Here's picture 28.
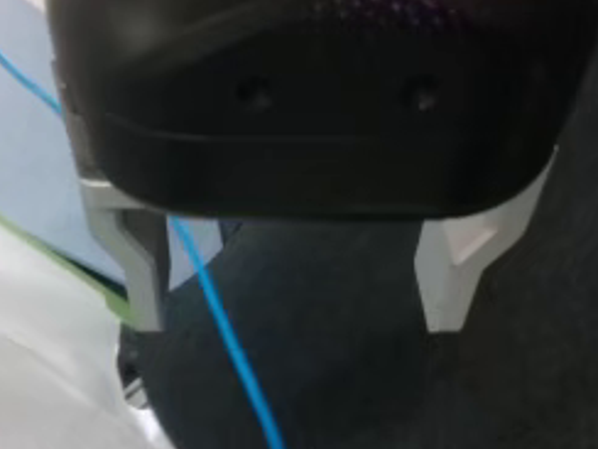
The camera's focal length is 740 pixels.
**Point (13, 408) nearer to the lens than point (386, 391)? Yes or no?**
Yes.

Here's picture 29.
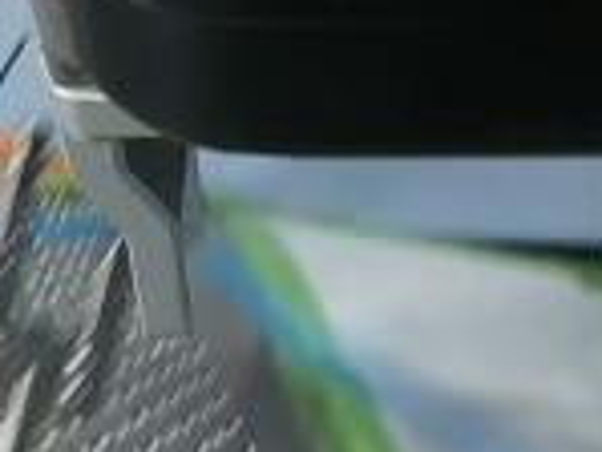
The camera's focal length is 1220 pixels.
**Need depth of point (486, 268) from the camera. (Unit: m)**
0.814 m or so.

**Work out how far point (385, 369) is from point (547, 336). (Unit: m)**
Close to 0.175 m.

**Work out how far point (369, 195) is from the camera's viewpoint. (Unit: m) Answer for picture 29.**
Its depth is about 0.857 m.

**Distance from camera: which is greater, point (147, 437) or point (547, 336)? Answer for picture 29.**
Looks like point (547, 336).

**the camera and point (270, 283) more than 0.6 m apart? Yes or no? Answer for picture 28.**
Yes.

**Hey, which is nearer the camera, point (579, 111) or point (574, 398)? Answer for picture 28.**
The closer one is point (574, 398).

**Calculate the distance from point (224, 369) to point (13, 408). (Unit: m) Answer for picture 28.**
It comes to 0.265 m.

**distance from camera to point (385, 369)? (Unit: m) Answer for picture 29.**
The camera is 0.605 m from point (385, 369).

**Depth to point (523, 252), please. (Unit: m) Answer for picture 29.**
About 0.877 m.

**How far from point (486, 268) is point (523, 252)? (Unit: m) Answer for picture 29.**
Somewhere around 0.074 m.

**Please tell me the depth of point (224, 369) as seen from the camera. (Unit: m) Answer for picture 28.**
Depth: 0.788 m.

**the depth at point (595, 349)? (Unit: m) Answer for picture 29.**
Depth: 0.770 m.

